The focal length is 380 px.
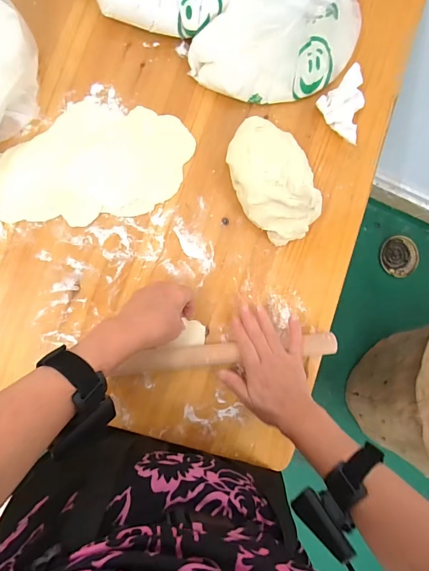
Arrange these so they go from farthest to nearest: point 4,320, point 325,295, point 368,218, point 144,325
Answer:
point 368,218 → point 325,295 → point 4,320 → point 144,325

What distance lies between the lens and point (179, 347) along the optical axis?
1.585 feet

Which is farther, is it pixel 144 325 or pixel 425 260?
pixel 425 260

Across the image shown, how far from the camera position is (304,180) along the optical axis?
480 millimetres

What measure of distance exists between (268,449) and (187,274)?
25.3cm

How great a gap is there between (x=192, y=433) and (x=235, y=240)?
0.256 meters

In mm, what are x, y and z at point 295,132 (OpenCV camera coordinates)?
(113, -214, 527)

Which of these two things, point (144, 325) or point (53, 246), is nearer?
point (144, 325)

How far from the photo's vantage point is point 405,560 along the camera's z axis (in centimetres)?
31.4

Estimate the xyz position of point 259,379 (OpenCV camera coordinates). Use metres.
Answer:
(0.054, 0.112, 0.450)

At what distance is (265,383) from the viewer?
447mm

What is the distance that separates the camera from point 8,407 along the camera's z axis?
0.289 m

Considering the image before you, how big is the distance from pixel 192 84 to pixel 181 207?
16.7 centimetres

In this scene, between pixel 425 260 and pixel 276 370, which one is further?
pixel 425 260

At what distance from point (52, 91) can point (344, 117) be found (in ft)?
1.250

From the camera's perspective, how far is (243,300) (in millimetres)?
502

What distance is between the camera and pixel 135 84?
49.0 centimetres

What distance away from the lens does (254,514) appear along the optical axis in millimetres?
329

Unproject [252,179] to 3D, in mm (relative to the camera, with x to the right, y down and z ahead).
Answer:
(46, -130, 461)

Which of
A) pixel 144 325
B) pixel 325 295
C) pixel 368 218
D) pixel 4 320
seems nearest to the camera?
pixel 144 325

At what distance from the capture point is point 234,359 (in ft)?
1.544

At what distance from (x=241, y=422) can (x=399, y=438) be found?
78.0 centimetres

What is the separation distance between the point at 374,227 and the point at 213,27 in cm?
98.2
